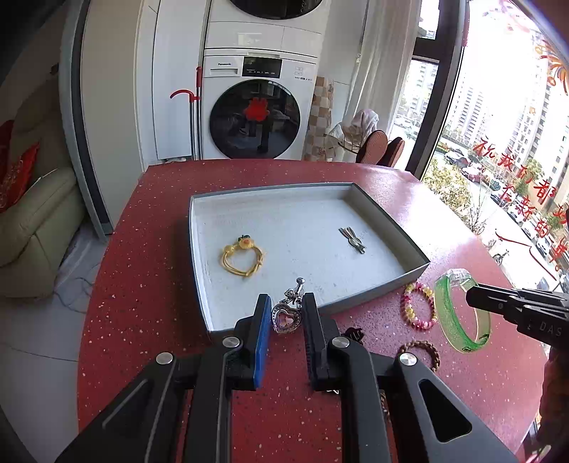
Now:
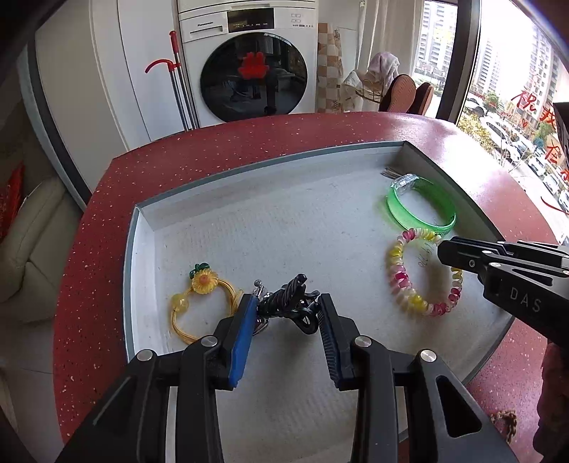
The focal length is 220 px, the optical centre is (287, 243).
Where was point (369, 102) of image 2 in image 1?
[348, 152]
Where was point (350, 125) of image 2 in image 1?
[323, 172]
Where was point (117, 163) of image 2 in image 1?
[154, 170]
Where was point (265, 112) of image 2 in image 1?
[258, 150]
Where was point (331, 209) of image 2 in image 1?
[301, 218]
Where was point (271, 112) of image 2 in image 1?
[263, 151]
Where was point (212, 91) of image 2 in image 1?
[218, 125]
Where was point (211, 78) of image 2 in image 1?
[219, 113]
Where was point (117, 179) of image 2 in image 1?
[156, 181]
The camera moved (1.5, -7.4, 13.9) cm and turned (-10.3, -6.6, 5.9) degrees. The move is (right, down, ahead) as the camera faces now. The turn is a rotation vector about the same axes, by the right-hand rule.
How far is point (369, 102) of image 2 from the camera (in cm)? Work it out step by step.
In image 1: (348, 152)
Lens distortion: too large to triangulate
Depth ≈ 74.8 cm
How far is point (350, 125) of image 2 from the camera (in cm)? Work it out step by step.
In image 1: (323, 172)
Lens distortion: too large to triangulate
Depth ≈ 30.7 cm
